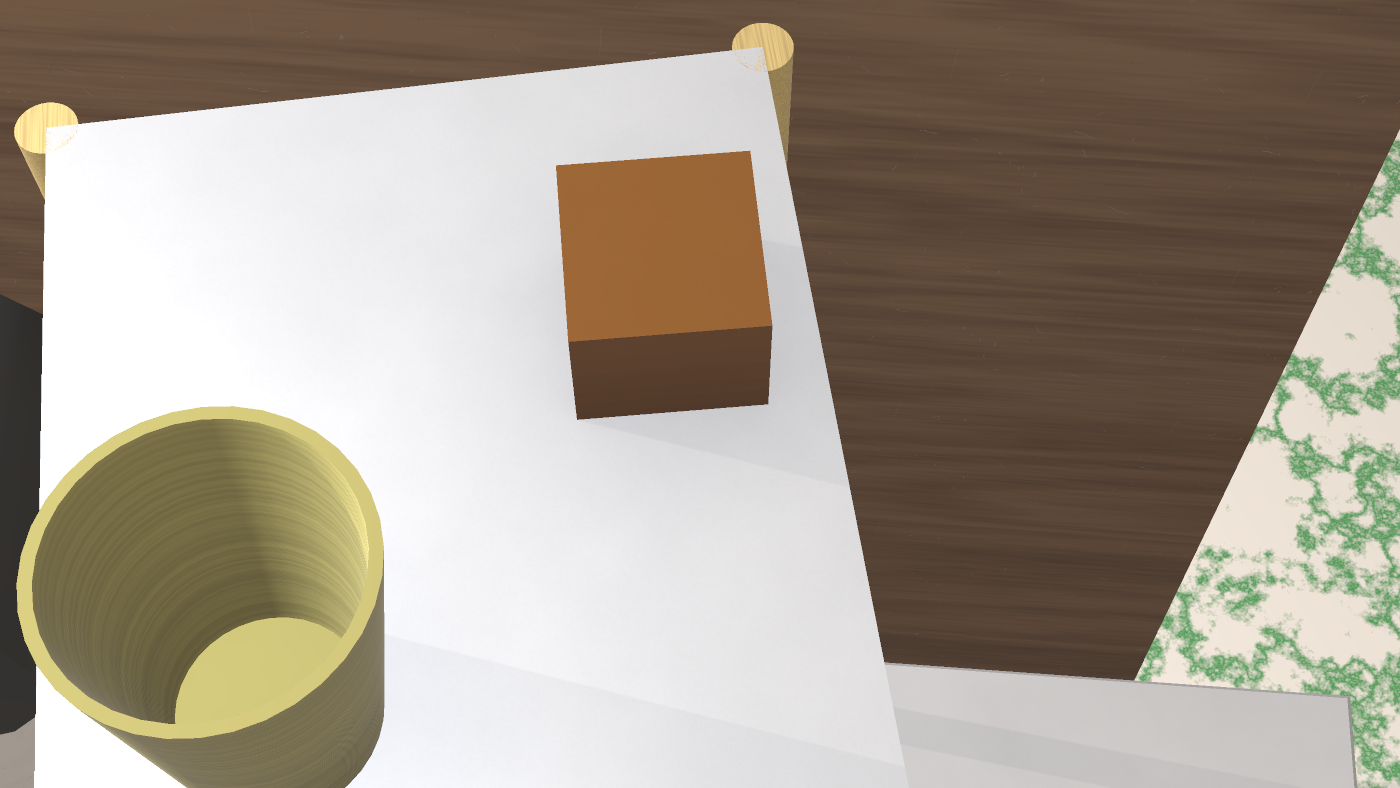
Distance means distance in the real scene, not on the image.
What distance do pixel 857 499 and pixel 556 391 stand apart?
91.3 centimetres

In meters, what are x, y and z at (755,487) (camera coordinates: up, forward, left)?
(-0.023, 0.514, -0.014)

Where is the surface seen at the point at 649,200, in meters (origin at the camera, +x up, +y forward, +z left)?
(0.047, 0.510, 0.012)

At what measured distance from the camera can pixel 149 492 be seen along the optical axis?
44.2cm

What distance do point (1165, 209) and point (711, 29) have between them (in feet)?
0.894

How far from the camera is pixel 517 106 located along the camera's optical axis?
1.876ft

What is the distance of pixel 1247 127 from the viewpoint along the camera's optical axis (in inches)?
40.80

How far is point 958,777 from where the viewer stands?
0.991 m

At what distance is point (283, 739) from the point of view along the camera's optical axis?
415 millimetres

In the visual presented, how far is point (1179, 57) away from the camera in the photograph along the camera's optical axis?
994 millimetres

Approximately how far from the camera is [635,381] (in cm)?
50.9

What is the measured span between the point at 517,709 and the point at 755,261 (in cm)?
12.1

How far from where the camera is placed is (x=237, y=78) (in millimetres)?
1067

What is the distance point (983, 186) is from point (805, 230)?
0.346 ft

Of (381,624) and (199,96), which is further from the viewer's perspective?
(199,96)

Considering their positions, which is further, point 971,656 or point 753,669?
point 971,656

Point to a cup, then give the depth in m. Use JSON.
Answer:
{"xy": [215, 599], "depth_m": 0.480}

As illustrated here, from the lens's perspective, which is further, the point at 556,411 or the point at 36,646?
the point at 556,411
